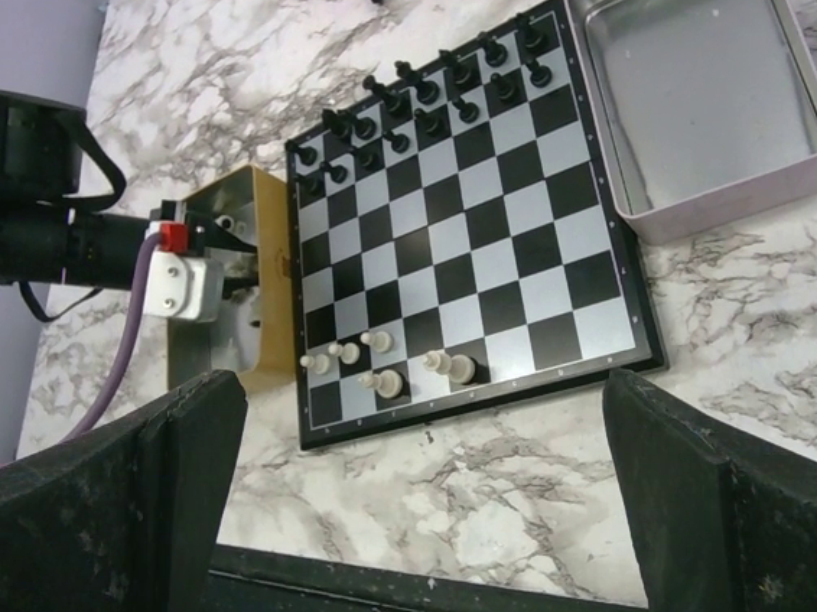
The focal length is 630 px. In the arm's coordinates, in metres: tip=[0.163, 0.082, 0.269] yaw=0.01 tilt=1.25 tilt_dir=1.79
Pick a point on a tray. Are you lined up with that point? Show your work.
Tray: at (708, 107)
Spot straight below the gripper: (672, 456)
Offset right in the picture ≈ 0.049 m
Offset up in the picture ≈ 0.210 m
Picture right, in the arm's axes = (cos(yaw), sin(yaw)) = (cos(0.01), sin(0.01)) = (1.000, 0.010)
Picture up, in the arm's axes = (-sin(yaw), cos(yaw)) = (-0.010, 1.000)
Move = offset right * picture right + offset up * picture up = 0.049 * (1.000, 0.010) + 0.210 * (-0.010, 1.000) = (0.047, 0.210) m
New position = tip + move = (0.163, 0.082) + (0.047, 0.210) = (0.210, 0.292) m
Distance to move = sqrt(0.047^2 + 0.210^2) = 0.215 m
Lined up (within 0.02 m)? 0.215 >= 0.02, so no
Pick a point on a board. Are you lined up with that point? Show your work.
Board: at (466, 247)
Spot straight below the gripper: (672, 456)
Offset right in the picture ≈ -0.119 m
Offset up in the picture ≈ 0.149 m
Picture right, in the arm's axes = (cos(yaw), sin(yaw)) = (cos(0.01), sin(0.01)) = (1.000, 0.010)
Picture up, in the arm's axes = (-sin(yaw), cos(yaw)) = (-0.010, 1.000)
Move = offset right * picture right + offset up * picture up = -0.119 * (1.000, 0.010) + 0.149 * (-0.010, 1.000) = (-0.120, 0.148) m
New position = tip + move = (0.163, 0.082) + (-0.120, 0.148) = (0.043, 0.230) m
Distance to move = sqrt((-0.120)^2 + 0.148^2) = 0.191 m
Lined up (within 0.02 m)? 0.191 >= 0.02, so no
